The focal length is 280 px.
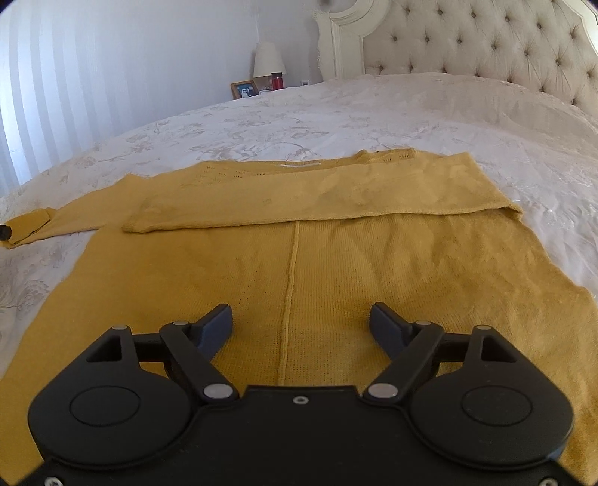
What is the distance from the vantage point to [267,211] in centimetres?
23.8

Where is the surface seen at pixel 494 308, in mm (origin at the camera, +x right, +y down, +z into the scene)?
(99, 33, 117)

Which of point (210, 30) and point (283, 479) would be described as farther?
point (210, 30)

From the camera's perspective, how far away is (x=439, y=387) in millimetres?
53

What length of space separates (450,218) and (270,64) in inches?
62.24

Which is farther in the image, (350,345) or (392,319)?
(350,345)

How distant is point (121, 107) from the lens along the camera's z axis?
1.037 meters

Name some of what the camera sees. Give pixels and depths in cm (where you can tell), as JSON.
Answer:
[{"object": "chest", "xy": [318, 198], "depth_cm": 25.1}, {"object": "mustard-yellow knit sweater", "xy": [299, 254], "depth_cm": 18.1}, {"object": "red bottle", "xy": [277, 80], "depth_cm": 128.1}, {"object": "lamp", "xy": [268, 60], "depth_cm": 135.1}, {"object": "white bedspread", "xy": [336, 112]}, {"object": "tufted cream headboard", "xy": [486, 45], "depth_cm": 72.6}]

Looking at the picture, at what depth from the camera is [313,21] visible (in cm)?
120.2

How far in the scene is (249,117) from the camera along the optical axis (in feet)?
2.085

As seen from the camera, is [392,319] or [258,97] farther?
[258,97]

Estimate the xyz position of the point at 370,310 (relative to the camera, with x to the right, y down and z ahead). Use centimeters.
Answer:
(3.1, 3.1, 12.6)

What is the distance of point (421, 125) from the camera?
0.487 metres

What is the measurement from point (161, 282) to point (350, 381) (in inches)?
5.33

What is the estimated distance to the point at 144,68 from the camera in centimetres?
103.7

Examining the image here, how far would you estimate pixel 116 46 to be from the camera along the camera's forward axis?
2.818 ft

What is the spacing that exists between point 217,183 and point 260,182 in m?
0.052

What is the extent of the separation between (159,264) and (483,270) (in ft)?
0.720
